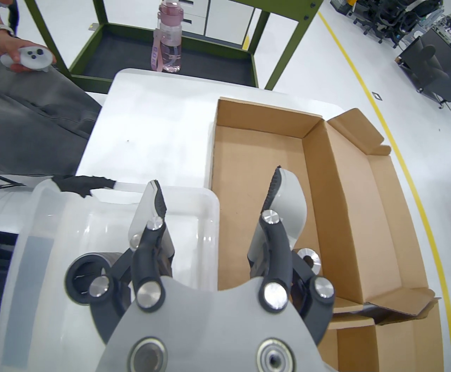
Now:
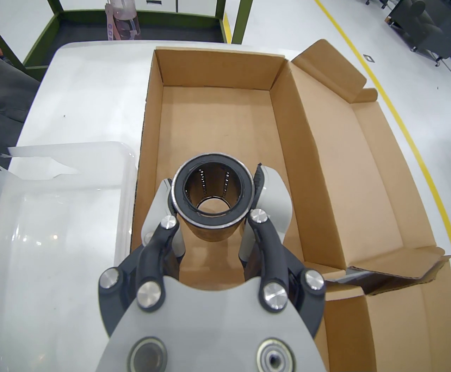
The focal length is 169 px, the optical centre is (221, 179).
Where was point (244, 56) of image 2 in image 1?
[289, 112]
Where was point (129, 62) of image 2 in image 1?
[184, 97]
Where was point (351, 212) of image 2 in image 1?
[368, 257]
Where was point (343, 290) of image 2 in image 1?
[358, 320]
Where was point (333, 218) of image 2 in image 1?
[356, 262]
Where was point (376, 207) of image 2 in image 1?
[384, 251]
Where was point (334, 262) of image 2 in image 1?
[354, 298]
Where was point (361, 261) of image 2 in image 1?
[373, 298]
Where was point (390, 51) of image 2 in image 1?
[397, 90]
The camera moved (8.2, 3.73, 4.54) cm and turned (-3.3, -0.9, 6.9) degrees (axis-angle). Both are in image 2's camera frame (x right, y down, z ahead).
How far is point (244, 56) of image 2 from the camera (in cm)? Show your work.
In image 1: (289, 112)
Lens distortion: too large to triangulate
Depth by eye: about 26.5 cm
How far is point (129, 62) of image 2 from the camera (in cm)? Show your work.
In image 1: (184, 97)
Lens distortion: too large to triangulate
Depth by eye: about 32.2 cm
